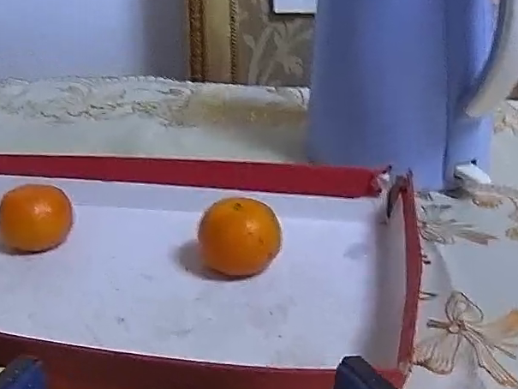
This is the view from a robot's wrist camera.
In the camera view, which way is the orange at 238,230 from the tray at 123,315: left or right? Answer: Right
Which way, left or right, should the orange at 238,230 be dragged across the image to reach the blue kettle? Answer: Right
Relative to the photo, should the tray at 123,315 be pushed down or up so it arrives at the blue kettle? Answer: Up
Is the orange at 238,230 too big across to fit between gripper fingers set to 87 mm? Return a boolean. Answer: False
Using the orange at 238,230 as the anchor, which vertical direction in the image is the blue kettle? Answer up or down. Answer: Up
